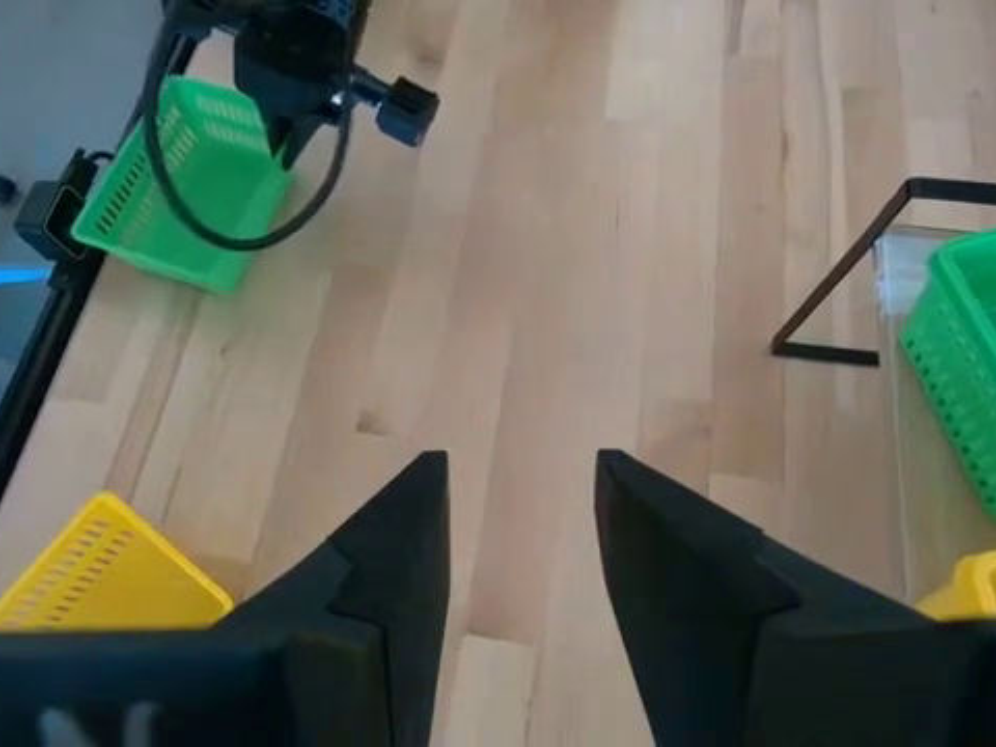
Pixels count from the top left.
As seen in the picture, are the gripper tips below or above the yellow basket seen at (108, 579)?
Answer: Above.
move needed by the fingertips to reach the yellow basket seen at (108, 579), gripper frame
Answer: Left by 238 mm, down by 220 mm and forward by 259 mm.
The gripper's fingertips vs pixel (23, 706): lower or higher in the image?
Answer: Higher.
